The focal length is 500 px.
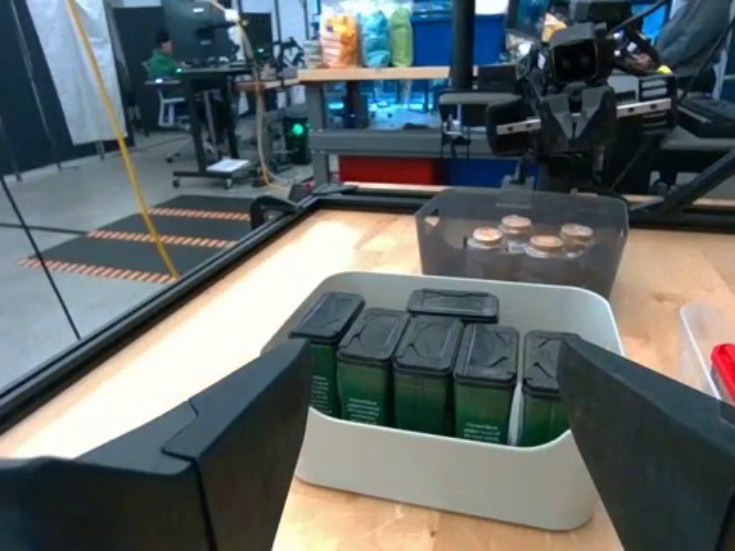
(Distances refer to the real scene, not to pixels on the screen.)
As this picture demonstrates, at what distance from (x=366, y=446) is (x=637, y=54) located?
0.472 m

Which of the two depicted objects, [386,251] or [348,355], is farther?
[386,251]

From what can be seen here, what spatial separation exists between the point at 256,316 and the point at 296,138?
3855 mm

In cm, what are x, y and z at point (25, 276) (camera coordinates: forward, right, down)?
(295.4, -199.9, 0.6)

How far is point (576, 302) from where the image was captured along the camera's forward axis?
34.4 cm

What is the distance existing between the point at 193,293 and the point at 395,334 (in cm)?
35.3

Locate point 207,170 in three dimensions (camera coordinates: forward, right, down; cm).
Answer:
(425.1, -135.0, -88.6)

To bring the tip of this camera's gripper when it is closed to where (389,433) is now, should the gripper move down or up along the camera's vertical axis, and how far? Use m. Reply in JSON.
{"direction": "down", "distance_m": 0.066}

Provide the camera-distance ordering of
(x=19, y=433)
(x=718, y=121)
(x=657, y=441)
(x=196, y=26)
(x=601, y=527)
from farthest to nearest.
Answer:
1. (x=196, y=26)
2. (x=718, y=121)
3. (x=19, y=433)
4. (x=601, y=527)
5. (x=657, y=441)

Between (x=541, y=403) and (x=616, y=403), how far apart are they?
18.1cm

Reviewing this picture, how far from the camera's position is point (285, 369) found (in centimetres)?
8.8

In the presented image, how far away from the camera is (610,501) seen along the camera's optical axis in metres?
0.084

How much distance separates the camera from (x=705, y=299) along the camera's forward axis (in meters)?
0.505

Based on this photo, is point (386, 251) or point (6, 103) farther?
point (6, 103)

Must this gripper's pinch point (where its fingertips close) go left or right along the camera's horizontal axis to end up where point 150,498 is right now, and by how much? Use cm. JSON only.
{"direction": "left", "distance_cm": 3.6}

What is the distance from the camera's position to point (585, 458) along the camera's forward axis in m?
0.092

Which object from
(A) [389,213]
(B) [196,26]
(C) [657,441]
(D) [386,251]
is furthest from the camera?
(B) [196,26]

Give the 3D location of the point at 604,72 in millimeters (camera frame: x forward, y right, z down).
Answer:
(484, 236, -202)

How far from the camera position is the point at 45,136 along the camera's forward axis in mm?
4212

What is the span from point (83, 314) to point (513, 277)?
2441mm

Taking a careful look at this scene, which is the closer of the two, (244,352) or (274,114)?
(244,352)

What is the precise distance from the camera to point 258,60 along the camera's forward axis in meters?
3.882

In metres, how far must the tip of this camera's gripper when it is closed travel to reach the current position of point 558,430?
0.176

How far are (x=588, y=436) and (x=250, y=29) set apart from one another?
4286 mm

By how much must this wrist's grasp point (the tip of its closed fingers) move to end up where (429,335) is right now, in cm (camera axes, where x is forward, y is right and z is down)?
(18.1, 2.2, 1.5)

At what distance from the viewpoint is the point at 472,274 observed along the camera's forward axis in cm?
50.5

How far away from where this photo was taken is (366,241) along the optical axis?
718 millimetres
